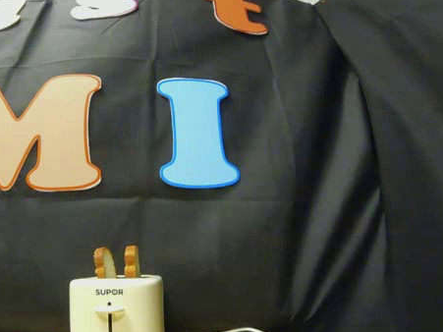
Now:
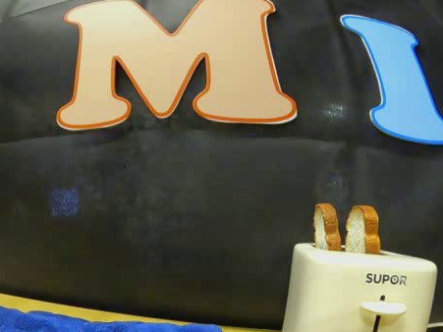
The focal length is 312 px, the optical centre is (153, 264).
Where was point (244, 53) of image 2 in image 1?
[67, 132]
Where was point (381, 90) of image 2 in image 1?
[174, 149]
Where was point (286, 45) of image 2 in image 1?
[103, 119]
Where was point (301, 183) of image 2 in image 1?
[102, 231]
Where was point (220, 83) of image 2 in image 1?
[47, 159]
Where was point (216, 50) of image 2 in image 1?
[47, 131]
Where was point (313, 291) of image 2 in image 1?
[72, 303]
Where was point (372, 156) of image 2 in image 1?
[160, 205]
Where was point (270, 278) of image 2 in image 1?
hidden
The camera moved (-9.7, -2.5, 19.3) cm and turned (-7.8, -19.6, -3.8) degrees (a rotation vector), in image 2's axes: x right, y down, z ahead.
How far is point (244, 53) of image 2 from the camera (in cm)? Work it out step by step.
Match in image 1: (67, 132)
Lens distortion: too large to triangulate
Depth by eye ≈ 35.8 cm
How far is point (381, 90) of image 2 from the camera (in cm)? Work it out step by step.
Match in image 1: (174, 149)
Lens distortion: too large to triangulate
Depth by eye ≈ 31.4 cm
